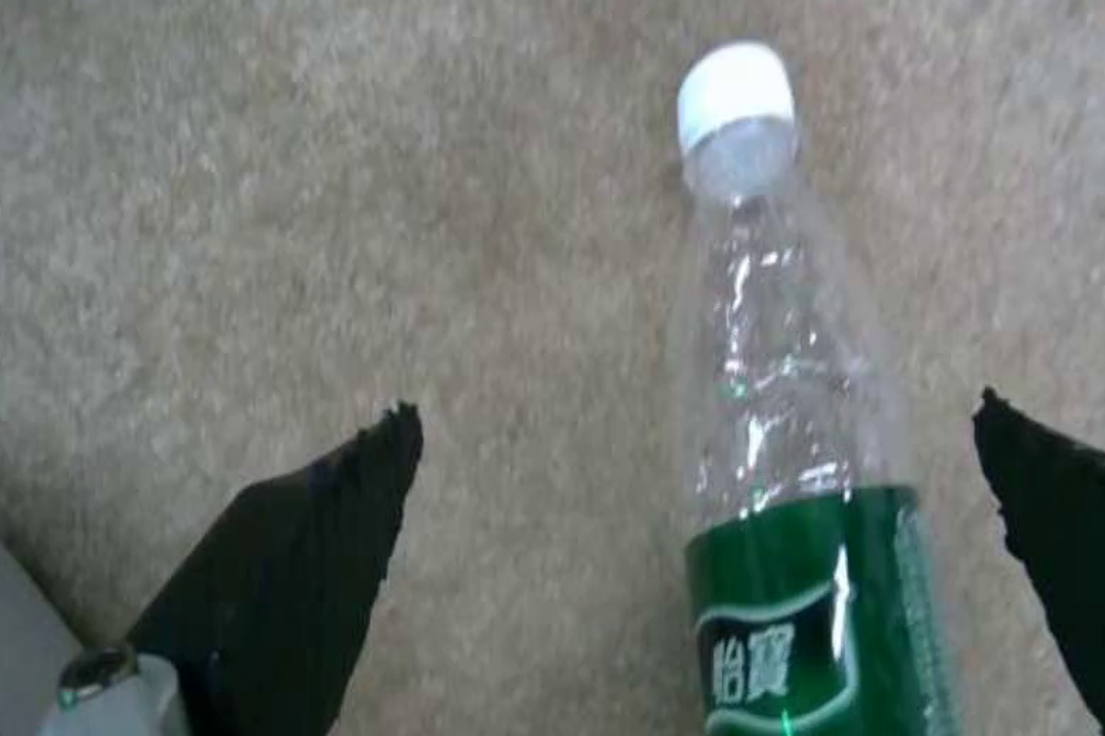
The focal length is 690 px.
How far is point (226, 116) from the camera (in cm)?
22.2
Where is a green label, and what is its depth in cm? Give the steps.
Pixel: (827, 684)
Endpoints: (706, 701), (942, 658)
Size in pixels = sqrt((942 - 706)**2 + (701 - 658)**2) = 240 px
Real size ~ 4.8 cm
Distance = focal length * real size / size in pixels = 690 * 4.8 / 240 = 13.8 cm
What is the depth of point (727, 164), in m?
0.173
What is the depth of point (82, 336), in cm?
21.6
